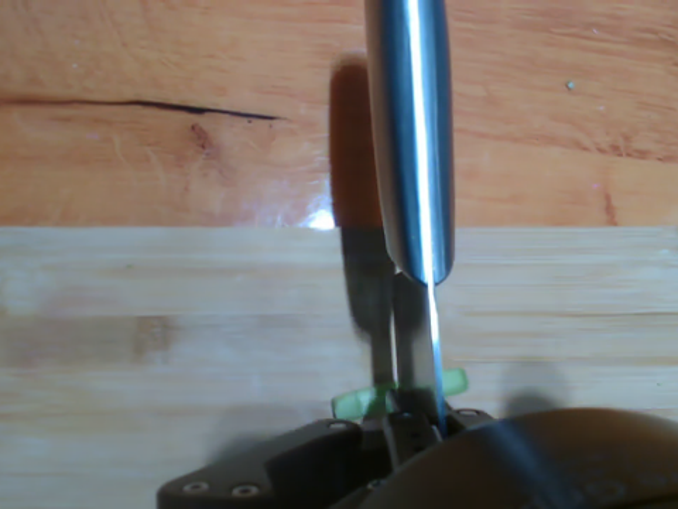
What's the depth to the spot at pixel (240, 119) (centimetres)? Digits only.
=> 28.5
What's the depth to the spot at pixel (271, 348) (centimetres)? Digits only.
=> 25.5
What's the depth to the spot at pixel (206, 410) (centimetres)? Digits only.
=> 24.9
